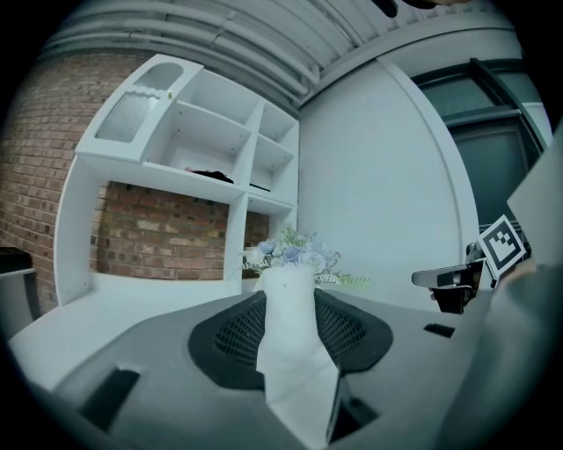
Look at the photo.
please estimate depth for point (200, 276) ~62.7 cm
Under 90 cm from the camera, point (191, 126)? Yes
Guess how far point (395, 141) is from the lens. ~57.9 cm
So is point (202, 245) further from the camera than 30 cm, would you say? Yes
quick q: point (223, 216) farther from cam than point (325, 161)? No
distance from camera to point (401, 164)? ~55.9 cm
